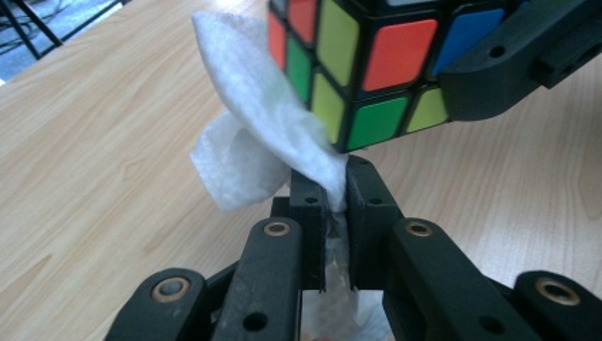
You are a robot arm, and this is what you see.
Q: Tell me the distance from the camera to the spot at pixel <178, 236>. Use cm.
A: 19.8
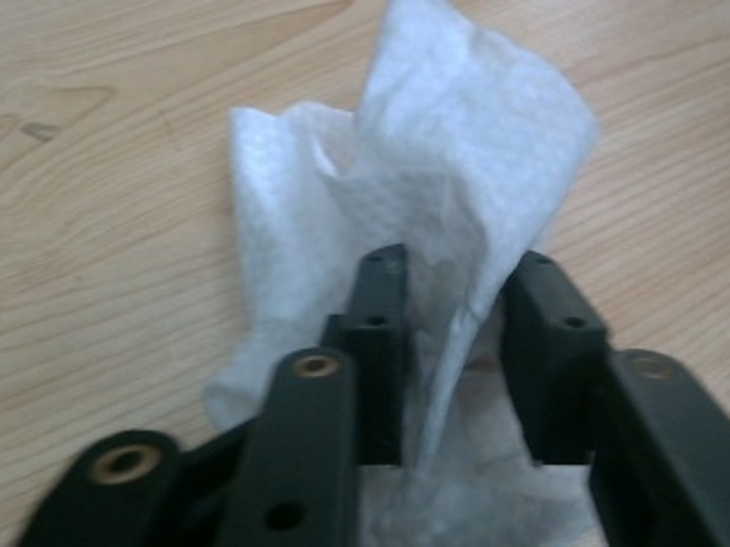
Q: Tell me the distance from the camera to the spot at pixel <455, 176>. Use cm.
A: 8.8
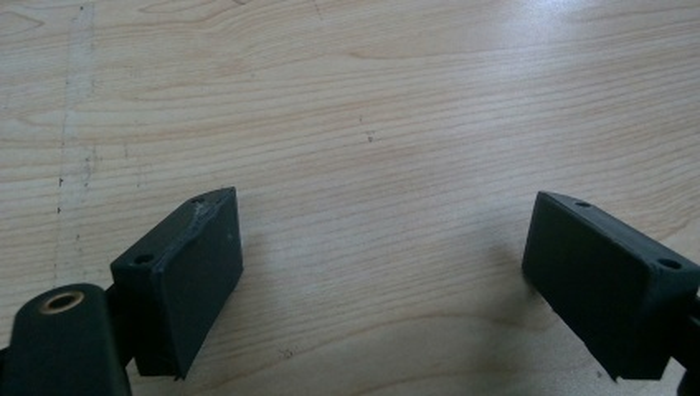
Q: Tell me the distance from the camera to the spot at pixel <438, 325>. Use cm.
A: 9.4
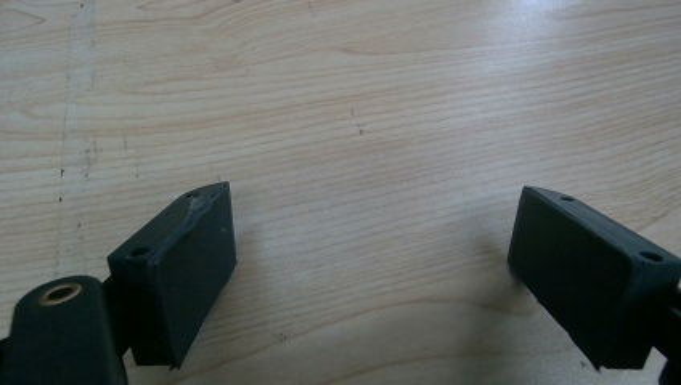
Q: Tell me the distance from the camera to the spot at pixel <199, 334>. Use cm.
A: 9.2
